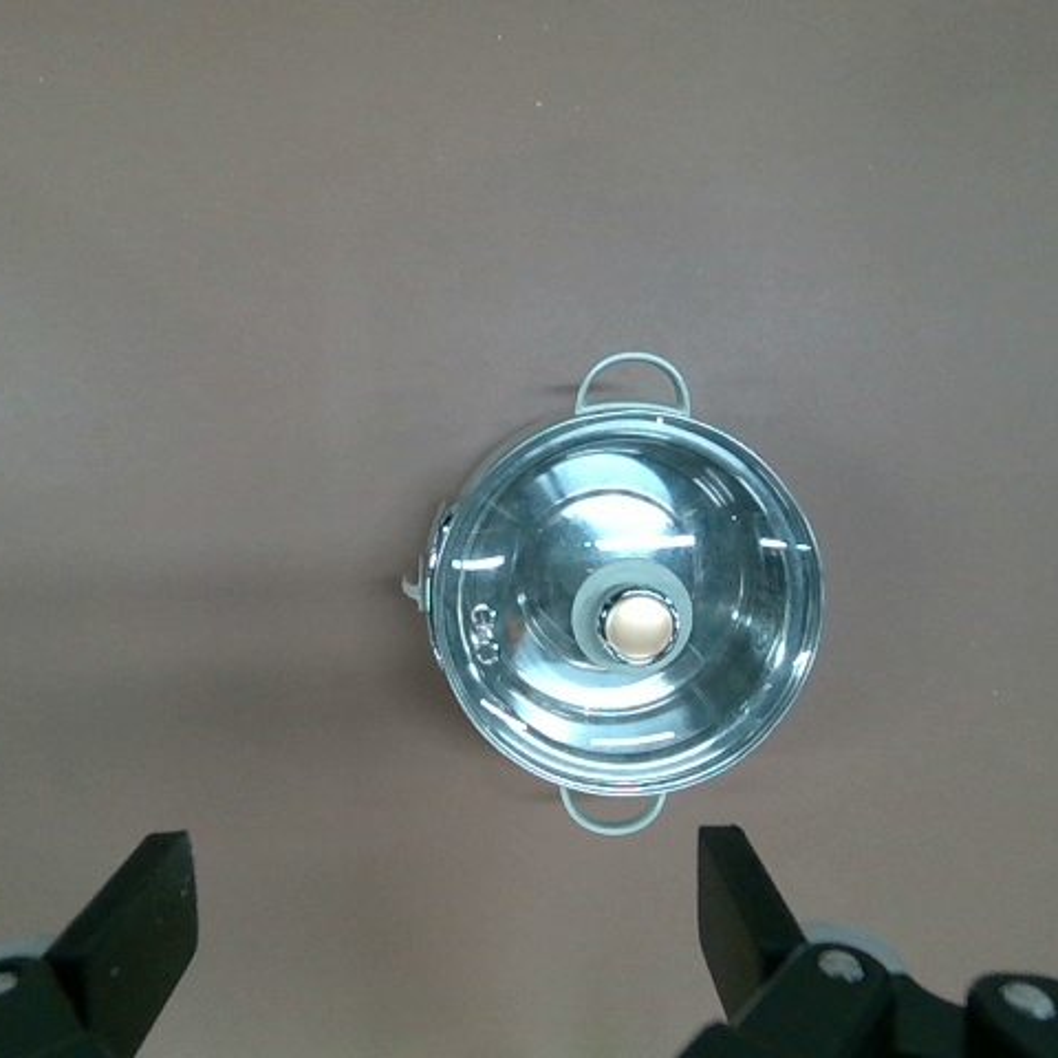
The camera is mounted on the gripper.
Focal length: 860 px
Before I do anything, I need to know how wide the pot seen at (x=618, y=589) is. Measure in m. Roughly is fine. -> Approx. 0.24 metres.
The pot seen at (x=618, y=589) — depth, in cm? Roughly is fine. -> Approx. 49 centimetres.
